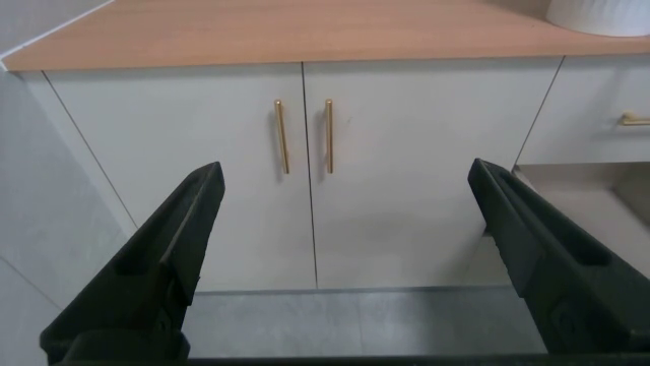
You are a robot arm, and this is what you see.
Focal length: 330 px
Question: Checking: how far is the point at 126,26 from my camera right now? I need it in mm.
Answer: 570 mm

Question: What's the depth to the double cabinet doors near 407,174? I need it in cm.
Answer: 64.7 cm

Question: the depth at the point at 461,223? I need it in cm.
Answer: 75.3 cm

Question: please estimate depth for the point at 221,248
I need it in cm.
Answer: 78.7 cm

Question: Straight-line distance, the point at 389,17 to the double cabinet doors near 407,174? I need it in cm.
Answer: 28.4 cm

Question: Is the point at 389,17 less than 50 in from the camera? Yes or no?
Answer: Yes

